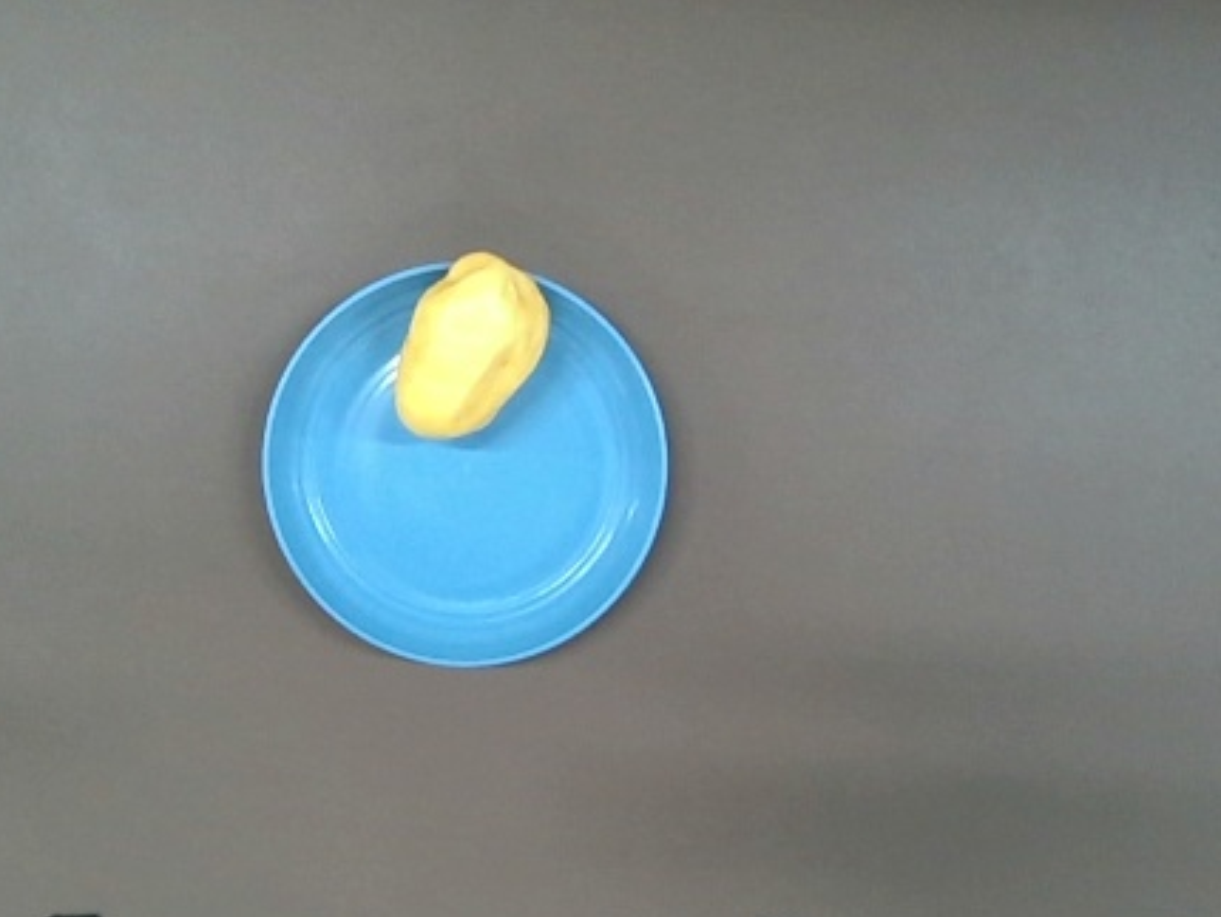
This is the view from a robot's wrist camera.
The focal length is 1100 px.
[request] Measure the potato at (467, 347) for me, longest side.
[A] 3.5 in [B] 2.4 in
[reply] [A]
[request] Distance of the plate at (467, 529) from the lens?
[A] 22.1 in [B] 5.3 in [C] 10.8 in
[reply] [A]
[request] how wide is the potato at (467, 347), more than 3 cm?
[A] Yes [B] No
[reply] [A]
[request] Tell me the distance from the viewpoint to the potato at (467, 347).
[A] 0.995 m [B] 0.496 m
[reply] [B]
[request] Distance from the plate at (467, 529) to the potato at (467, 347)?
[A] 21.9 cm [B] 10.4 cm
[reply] [B]
